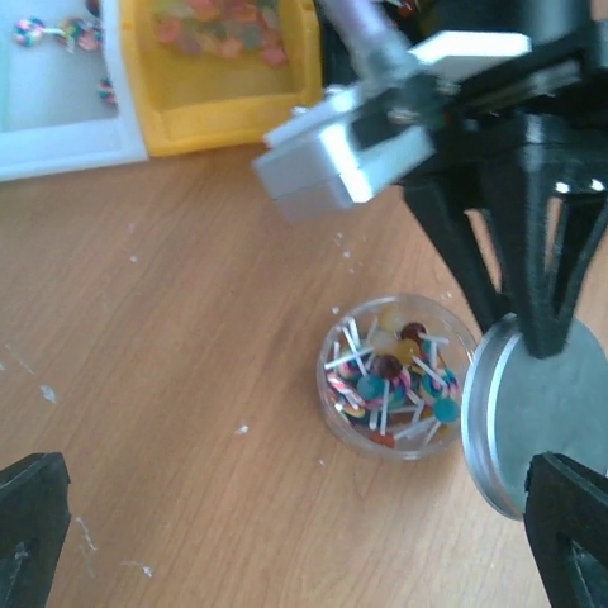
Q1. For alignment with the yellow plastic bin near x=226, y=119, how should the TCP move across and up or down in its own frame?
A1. Go 4.8 centimetres to the left and 4.6 centimetres up.

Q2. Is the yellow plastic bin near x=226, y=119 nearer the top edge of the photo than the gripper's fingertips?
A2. Yes.

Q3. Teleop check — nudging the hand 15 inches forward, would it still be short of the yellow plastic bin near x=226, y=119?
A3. no

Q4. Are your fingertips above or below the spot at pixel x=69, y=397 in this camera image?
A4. The fingertips appear below the spot at pixel x=69, y=397 in the camera image.

